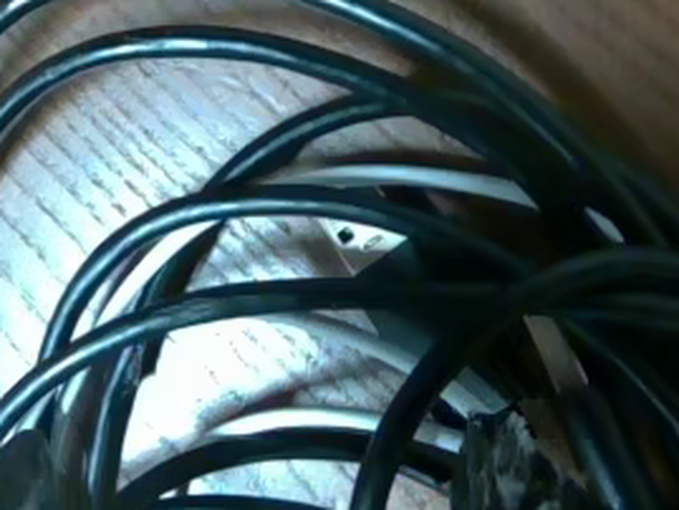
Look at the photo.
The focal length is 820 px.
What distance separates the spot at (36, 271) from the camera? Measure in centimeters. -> about 14.4 centimeters
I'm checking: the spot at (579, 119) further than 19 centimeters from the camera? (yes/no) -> no
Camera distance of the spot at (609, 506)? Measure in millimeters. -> about 116 millimeters
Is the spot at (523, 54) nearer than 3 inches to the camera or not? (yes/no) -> no
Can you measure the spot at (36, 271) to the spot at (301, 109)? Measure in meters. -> about 0.058 meters
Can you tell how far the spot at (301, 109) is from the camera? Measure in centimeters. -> about 12.8 centimeters
